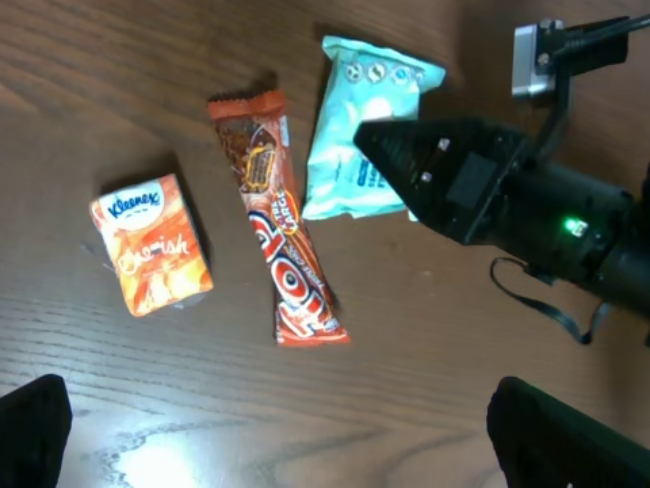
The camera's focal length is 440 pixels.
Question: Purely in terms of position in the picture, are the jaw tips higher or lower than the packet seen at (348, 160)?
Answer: lower

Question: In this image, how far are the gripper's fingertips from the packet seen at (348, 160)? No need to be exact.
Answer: 23cm

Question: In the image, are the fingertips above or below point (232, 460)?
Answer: above

